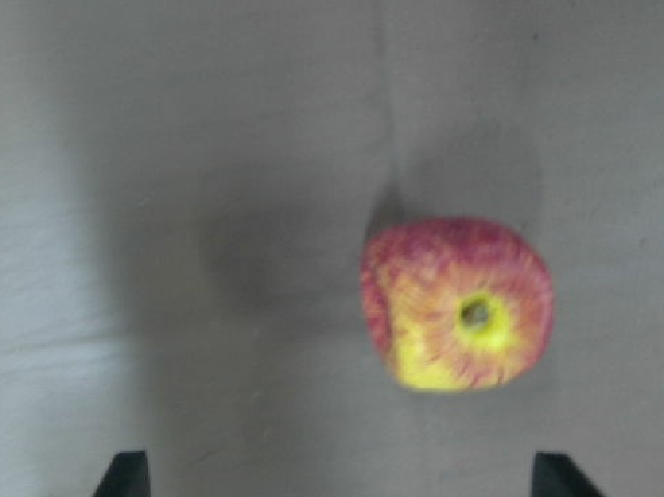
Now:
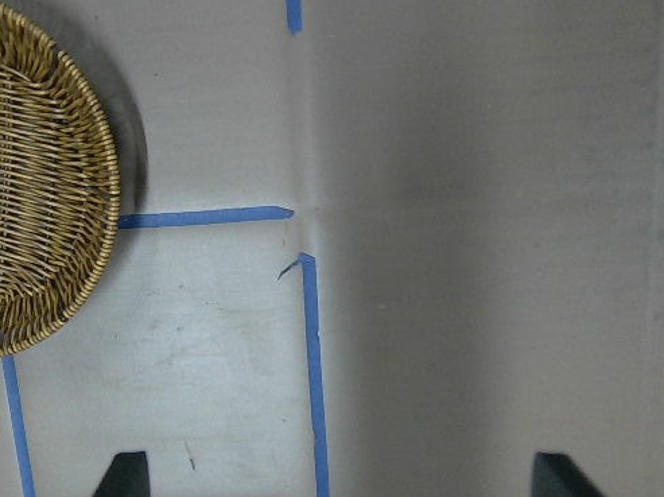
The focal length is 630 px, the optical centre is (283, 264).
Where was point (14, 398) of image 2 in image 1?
out of view
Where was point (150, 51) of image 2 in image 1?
out of view
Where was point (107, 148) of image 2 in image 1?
out of view
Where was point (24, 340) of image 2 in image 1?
out of view
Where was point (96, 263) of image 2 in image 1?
out of view
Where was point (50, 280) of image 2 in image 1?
out of view
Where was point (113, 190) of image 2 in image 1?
out of view
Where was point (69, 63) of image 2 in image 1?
out of view
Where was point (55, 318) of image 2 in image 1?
out of view
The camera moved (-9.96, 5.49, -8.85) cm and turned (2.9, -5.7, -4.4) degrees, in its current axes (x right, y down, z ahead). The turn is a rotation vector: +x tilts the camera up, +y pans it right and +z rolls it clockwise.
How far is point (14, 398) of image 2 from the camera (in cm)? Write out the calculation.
Same point in image 1: out of view, so can't triangulate
Depth: about 48.7 cm
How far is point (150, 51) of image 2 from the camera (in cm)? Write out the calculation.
Same point in image 1: out of view, so can't triangulate
Depth: about 42.6 cm
